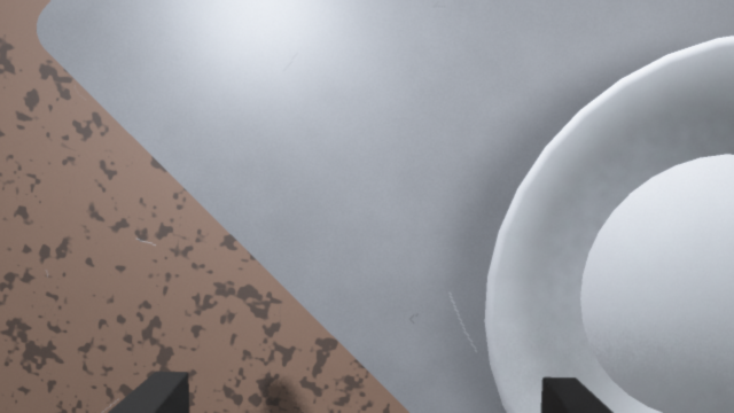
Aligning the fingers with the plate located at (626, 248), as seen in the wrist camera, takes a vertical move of 3.3 centimetres up.
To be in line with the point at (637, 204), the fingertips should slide 9.6 centimetres right.
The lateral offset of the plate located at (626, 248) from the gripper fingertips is 9.3 centimetres right.
